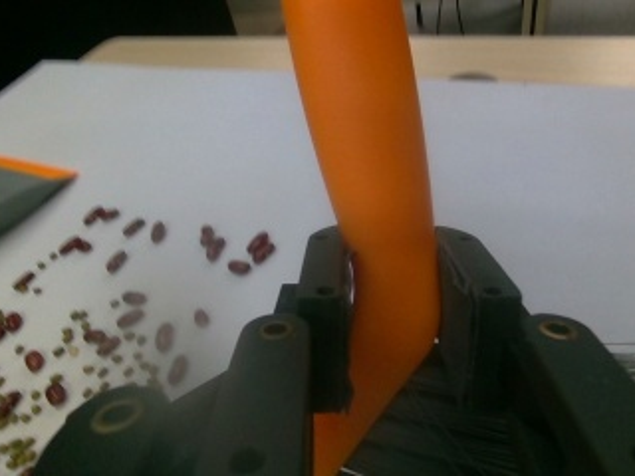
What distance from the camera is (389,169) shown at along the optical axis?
0.257ft

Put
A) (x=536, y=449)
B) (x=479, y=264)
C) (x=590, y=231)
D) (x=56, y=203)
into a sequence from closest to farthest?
(x=536, y=449), (x=479, y=264), (x=590, y=231), (x=56, y=203)

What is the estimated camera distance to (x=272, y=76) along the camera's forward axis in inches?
15.67

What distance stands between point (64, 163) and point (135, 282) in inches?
7.53

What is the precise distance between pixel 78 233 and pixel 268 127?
0.524 ft

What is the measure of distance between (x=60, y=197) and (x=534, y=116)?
0.364m

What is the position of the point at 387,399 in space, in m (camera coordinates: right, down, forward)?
(0.015, 0.035, 0.092)

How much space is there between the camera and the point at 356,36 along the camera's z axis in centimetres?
7.2

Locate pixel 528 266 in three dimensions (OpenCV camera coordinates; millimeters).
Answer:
(103, 14, 203)

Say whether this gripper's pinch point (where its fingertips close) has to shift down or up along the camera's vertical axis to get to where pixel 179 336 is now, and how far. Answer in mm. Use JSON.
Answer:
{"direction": "down", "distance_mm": 44}

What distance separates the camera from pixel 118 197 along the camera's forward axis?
0.340 m

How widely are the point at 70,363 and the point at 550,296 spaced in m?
0.253

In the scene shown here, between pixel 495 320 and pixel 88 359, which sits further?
pixel 88 359

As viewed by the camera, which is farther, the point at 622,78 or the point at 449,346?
the point at 622,78

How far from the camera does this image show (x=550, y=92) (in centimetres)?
28.2

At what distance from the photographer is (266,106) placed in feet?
1.202

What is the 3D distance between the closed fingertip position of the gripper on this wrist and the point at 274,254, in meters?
0.150

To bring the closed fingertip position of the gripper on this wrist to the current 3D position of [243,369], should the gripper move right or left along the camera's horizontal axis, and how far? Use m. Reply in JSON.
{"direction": "left", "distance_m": 0.028}

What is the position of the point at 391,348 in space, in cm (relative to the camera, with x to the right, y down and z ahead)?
(1.6, 2.4, 9.2)

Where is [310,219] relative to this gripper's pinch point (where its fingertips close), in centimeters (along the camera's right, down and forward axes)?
(-2.1, -2.0, 15.4)

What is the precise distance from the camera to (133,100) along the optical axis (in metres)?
0.443

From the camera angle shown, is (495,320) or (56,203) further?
(56,203)

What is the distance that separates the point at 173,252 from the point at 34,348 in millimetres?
93

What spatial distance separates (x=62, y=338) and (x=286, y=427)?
0.258m

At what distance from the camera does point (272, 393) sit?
0.056m

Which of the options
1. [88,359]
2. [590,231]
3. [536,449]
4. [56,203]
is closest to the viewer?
[536,449]

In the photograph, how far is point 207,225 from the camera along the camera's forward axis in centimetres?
28.6
